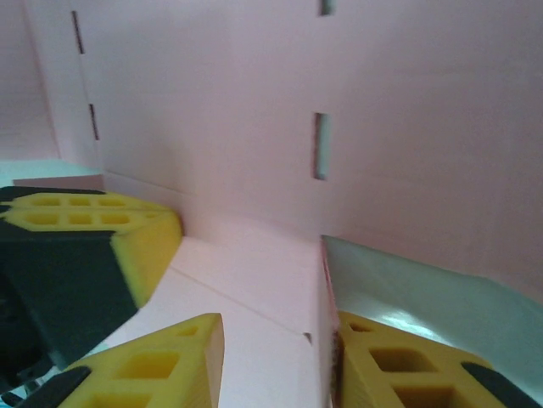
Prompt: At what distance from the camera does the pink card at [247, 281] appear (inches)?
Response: 5.4 in.

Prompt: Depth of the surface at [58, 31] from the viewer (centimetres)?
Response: 19.2 cm.

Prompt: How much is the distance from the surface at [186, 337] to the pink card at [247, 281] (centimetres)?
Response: 6.3 cm.

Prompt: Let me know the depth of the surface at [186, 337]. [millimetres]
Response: 75 mm.

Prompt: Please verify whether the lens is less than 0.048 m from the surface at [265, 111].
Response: No.

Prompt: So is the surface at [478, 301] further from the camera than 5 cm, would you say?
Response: Yes.

